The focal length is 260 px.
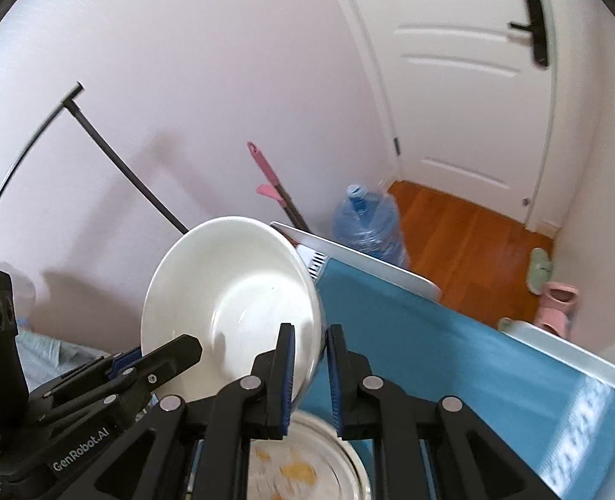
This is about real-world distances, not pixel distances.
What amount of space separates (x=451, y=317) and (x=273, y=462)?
0.892 feet

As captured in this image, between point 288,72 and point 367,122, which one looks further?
point 367,122

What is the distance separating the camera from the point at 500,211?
109.6cm

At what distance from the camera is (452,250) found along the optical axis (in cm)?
109.3

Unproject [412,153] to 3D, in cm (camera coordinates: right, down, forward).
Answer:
(56.2, -52.8, 126.2)

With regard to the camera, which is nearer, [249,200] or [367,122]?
[249,200]

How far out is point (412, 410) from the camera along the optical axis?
0.192 feet

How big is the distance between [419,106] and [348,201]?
23.75 inches

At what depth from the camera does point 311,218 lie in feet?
3.776

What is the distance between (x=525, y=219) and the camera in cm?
99.3

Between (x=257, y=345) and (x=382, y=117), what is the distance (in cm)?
134.0

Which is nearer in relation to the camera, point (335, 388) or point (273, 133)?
point (335, 388)

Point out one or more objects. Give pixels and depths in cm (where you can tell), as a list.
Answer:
- water jug [371, 227]
- bowl [231, 299]: 15.8 cm

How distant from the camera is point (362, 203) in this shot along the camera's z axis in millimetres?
877

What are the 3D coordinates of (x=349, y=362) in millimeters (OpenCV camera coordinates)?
(15, 39, 85)

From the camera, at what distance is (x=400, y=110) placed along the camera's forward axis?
1086 millimetres

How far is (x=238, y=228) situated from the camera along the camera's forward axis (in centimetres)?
13.6

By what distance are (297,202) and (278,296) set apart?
0.935 m
